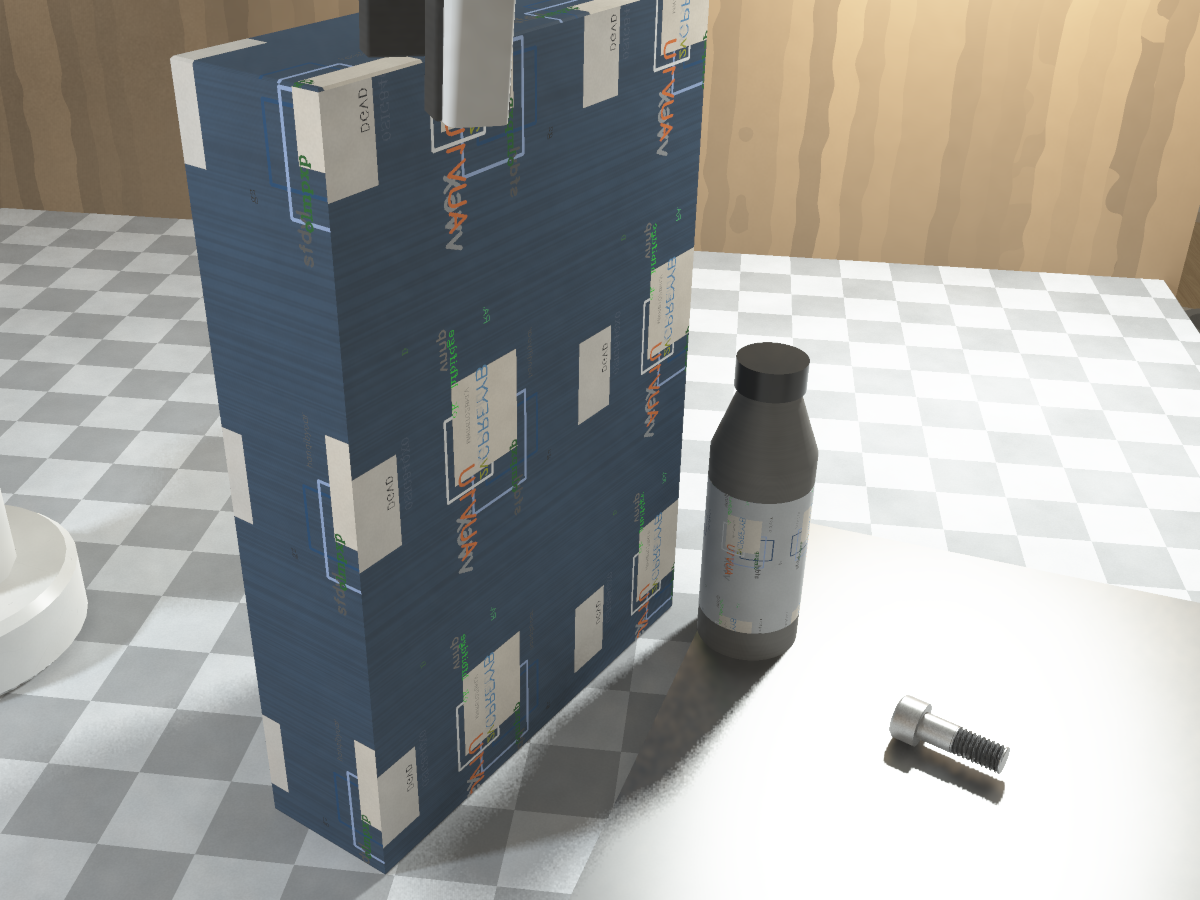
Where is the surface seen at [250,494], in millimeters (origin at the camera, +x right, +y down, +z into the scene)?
(-113, 14, 423)

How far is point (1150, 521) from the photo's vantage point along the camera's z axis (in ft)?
2.269

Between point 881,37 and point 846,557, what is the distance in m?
0.442

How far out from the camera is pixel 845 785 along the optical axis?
0.516 meters

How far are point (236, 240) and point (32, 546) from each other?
0.281 meters

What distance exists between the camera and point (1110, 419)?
0.790m

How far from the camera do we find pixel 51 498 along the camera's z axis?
2.256 ft

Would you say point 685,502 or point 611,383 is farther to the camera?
point 685,502

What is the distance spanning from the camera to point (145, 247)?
3.269 feet

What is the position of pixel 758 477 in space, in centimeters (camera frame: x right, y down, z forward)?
(6.5, 1.1, 53.5)

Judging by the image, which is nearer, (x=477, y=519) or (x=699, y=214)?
(x=477, y=519)

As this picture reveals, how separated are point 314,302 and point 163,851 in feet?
0.773

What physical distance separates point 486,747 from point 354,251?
226 millimetres

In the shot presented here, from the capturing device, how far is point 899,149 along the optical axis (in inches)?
37.73

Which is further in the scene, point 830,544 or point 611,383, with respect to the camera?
point 830,544

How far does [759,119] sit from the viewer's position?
3.146ft

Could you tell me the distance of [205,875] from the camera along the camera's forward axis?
472 millimetres

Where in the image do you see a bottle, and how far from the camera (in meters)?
[758,507], 0.542 meters

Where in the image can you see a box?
(444, 387)
